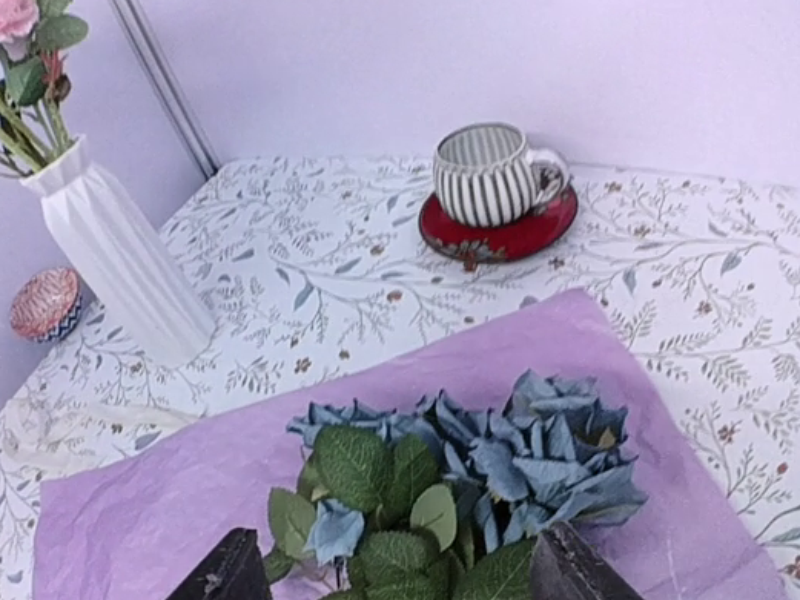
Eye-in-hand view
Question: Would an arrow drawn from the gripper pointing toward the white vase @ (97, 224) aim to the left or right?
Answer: left

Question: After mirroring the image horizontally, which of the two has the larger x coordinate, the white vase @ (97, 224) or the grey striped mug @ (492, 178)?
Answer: the white vase

